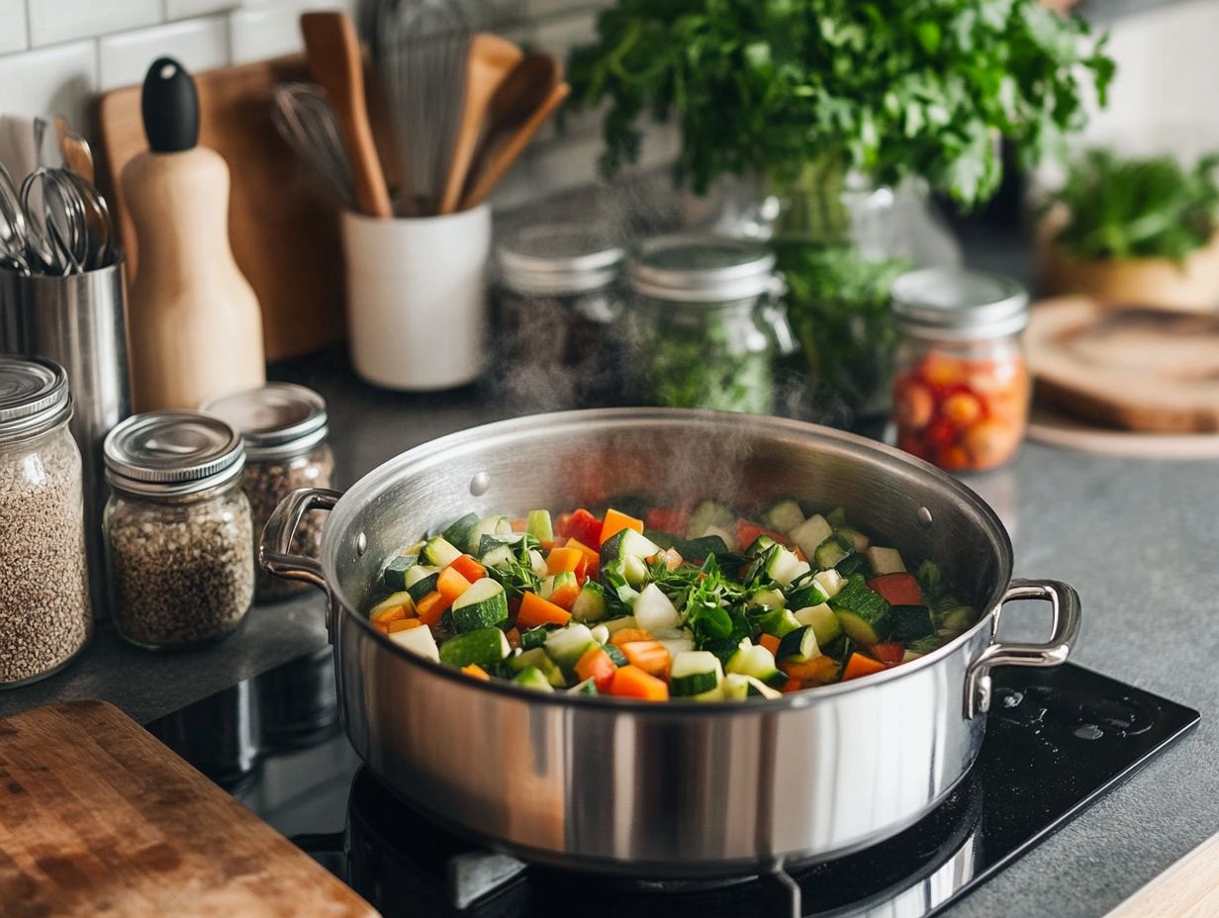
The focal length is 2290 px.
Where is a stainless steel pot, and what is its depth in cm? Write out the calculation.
Position in the image: (674, 745)
Opposite edges: (266, 568), (1058, 660)
Size in the image = √((1058 - 266)² + (660 - 568)²) = 797 px
True size ≈ 39.8 cm
Distance from the camera = focal length · true size / size in the image = 2290 · 39.8 / 797 = 114.4 cm
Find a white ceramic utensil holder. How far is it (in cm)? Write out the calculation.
Position in the image: (416, 297)
Opposite edges: (414, 389), (419, 219)
Size in the image = √((419 - 414)² + (389 - 219)²) = 170 px
True size ≈ 12.1 cm
Distance from the camera = focal length · true size / size in the image = 2290 · 12.1 / 170 = 163.0 cm
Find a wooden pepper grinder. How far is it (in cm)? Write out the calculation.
Position in the image: (185, 260)
Opposite edges: (163, 57), (198, 407)
Size in the image = √((198 - 163)² + (407 - 57)²) = 352 px
True size ≈ 21.8 cm
Distance from the camera = focal length · true size / size in the image = 2290 · 21.8 / 352 = 141.8 cm
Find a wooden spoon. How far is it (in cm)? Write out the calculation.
Position in the image: (347, 100)
Opposite edges: (321, 12), (379, 215)
Size in the image = √((379 - 321)² + (215 - 12)²) = 211 px
True size ≈ 14.2 cm
Distance from the camera = focal length · true size / size in the image = 2290 · 14.2 / 211 = 154.1 cm
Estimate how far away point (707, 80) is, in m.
1.561
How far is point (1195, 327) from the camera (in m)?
1.828
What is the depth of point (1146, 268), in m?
1.944
